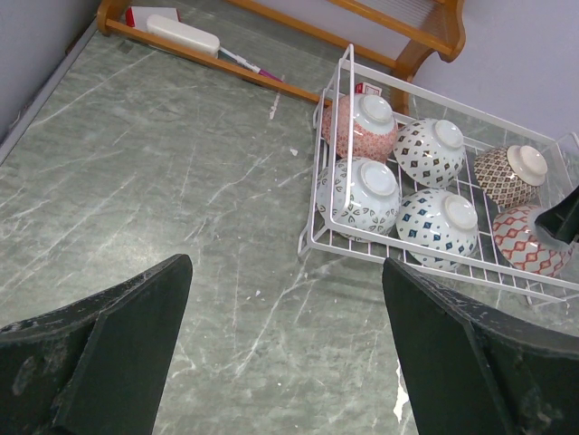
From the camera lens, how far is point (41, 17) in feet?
1.383

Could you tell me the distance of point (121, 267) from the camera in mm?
380

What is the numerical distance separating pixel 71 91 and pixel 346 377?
49.1 centimetres

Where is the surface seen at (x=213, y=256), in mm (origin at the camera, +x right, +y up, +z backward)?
(-89, -43, -419)

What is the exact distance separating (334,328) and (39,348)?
1.294ft

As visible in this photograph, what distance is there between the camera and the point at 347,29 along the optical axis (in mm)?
661

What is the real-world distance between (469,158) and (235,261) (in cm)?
48.2

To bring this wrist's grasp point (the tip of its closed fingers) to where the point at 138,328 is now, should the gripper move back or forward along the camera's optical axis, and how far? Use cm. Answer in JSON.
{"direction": "back", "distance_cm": 4.7}

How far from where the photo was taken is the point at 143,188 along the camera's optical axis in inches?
16.81

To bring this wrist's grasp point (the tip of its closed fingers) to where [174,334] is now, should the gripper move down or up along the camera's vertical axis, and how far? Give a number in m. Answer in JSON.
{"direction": "down", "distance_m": 0.024}

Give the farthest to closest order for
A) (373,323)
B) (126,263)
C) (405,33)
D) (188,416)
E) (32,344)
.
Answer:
1. (405,33)
2. (373,323)
3. (126,263)
4. (188,416)
5. (32,344)

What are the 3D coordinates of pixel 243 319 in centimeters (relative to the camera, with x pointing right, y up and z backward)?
(-5.0, -11.2, -39.9)

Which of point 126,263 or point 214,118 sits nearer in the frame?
point 126,263

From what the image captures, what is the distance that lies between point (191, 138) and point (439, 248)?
0.353 meters

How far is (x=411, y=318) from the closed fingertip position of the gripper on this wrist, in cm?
5.4

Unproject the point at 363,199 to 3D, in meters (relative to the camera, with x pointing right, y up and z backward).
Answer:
(0.086, 0.023, -0.410)

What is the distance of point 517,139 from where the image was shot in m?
0.747

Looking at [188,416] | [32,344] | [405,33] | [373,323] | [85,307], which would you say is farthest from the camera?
[405,33]

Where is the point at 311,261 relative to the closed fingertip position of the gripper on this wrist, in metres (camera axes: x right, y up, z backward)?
(0.029, -0.035, -0.309)

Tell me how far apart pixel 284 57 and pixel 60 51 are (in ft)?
1.105

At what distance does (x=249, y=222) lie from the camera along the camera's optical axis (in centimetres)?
45.3

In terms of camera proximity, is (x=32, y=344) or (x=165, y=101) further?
(x=165, y=101)

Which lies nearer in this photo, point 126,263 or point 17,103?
point 126,263

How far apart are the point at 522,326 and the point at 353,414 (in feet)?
1.209

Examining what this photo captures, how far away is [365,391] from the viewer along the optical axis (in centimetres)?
40.7

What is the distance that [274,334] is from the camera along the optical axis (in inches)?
15.83

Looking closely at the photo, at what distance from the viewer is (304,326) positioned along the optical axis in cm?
41.8
